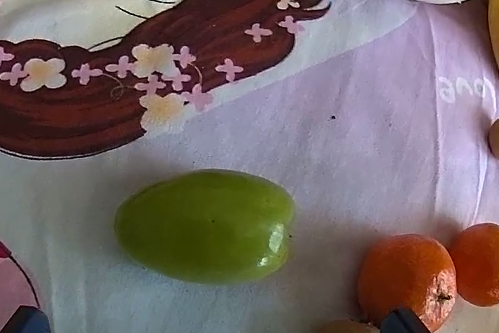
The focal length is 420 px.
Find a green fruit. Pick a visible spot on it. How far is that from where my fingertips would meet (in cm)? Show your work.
Where the fingertips would meet: pixel (212, 303), depth ≈ 13.1 cm
Green fruit: pixel (208, 225), depth ≈ 11.7 cm
Forward = object depth − fingertip depth = 11.7 − 13.1 = -1.4 cm
Right of the fingertips ≈ -0.1 cm
Down from the fingertips ≈ -2.6 cm
Distance = √(forward² + right² + down²) = √((-1.4)² + (-0.1)² + (-2.6)²) = 3.0 cm
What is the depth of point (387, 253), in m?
0.138
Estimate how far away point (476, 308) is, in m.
0.166
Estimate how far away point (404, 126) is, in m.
0.171
